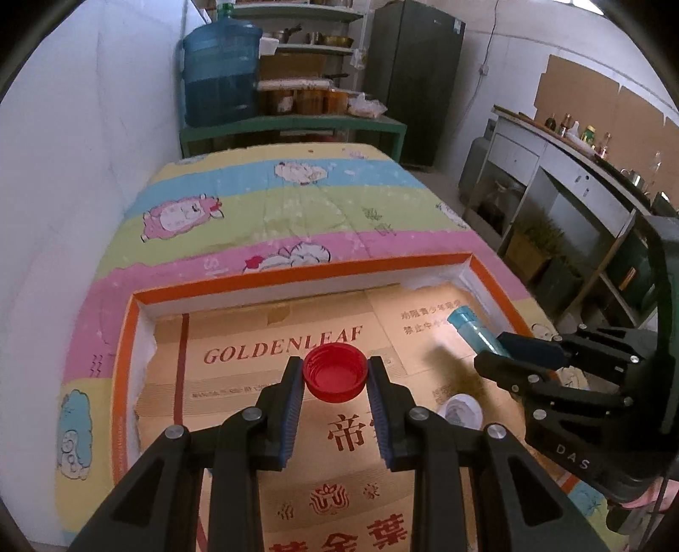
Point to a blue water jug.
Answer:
(220,71)

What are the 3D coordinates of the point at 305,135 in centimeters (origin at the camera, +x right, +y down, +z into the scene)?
(-18.7, -98.6, 137.2)

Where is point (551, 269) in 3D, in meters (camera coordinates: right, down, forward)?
(0.989, -0.125, 0.890)

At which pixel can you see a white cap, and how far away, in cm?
(461,409), 14.2 cm

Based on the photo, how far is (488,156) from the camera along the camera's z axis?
1.068 meters

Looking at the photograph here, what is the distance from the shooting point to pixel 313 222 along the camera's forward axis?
283 millimetres

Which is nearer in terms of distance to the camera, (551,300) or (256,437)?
(256,437)

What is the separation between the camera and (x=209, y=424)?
0.126m

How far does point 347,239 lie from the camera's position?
26.9 cm

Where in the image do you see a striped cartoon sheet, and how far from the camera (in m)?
(276, 203), 0.307 m

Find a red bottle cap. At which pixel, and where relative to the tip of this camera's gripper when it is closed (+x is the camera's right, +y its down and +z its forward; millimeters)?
[335,371], offset (0, 0, -12)

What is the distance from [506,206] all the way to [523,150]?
0.363m

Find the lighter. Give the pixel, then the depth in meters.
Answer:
(472, 326), 0.160 meters

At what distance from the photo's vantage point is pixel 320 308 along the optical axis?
19.9 centimetres

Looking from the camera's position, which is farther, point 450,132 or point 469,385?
point 450,132

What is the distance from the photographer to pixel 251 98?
649mm

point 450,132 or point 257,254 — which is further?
point 450,132

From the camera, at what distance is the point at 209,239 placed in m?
0.249

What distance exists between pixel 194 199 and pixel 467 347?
14.65 inches

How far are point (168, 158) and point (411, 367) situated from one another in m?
0.724

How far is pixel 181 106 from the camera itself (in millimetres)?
559

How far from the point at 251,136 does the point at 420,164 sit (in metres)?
1.435

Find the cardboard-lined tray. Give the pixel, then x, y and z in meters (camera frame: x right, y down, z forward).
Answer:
(296,272), at (-0.028, -0.017, 0.186)
